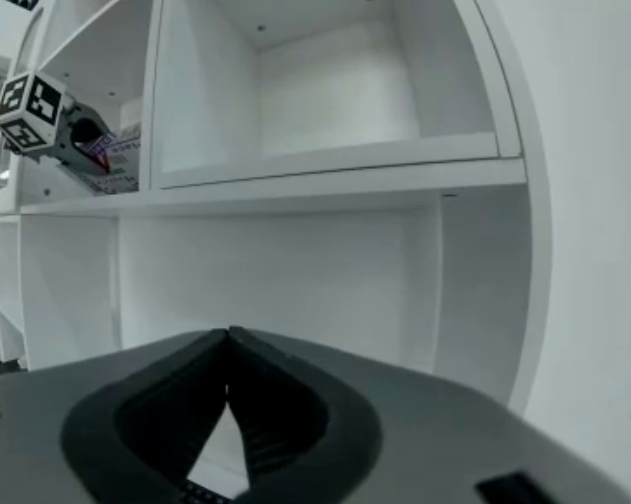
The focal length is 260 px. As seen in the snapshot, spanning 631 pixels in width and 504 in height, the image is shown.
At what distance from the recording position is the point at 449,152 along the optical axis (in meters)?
0.15

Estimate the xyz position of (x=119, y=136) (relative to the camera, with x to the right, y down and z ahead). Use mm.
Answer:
(-259, -153, 261)

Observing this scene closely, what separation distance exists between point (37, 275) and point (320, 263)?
54.6 centimetres

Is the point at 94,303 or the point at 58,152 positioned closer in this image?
the point at 58,152

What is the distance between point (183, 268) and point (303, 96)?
15.79 inches

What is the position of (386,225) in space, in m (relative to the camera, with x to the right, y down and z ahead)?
(0.104, -0.037, 0.394)

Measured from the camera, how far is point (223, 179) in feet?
0.60

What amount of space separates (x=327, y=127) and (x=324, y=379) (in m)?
0.39

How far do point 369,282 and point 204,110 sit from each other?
330 millimetres

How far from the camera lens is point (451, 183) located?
0.502ft

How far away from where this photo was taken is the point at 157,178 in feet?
0.65

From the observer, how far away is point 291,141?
40.6 centimetres

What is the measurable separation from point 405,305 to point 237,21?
0.51 meters

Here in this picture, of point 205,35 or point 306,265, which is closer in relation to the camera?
point 205,35

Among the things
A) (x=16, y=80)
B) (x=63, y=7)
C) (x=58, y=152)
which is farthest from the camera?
(x=63, y=7)

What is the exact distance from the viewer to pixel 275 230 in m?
0.43

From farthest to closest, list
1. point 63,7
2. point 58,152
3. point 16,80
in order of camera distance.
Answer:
point 63,7 → point 58,152 → point 16,80

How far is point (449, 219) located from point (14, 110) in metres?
0.57

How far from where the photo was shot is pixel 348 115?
0.38 metres

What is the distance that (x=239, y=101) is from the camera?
0.33 metres

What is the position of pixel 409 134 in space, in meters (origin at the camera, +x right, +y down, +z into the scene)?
(0.145, -0.164, 0.370)

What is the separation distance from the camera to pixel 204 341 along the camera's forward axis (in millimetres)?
96

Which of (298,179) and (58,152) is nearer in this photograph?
(298,179)
